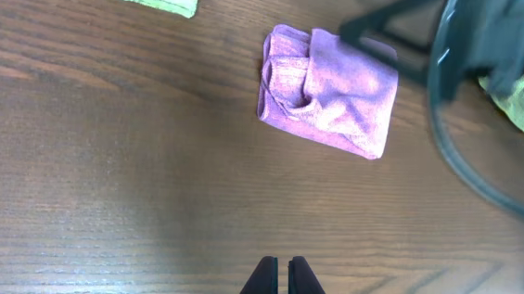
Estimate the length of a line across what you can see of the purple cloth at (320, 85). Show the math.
Actual size ≈ 14.2 cm
Edges: (262, 67), (390, 108)
Size in pixels = sqrt((390 - 262)^2 + (108 - 67)^2) = 134 px
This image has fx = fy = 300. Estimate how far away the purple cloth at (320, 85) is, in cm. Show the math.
Depth = focal length * actual size / size in pixels = 300 * 14.2 / 134 = 31.8 cm
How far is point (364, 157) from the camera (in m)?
0.350
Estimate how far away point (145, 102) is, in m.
0.267
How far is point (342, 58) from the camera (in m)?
0.308
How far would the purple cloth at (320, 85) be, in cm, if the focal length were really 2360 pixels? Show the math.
Depth = focal length * actual size / size in pixels = 2360 * 14.2 / 134 = 250.1 cm
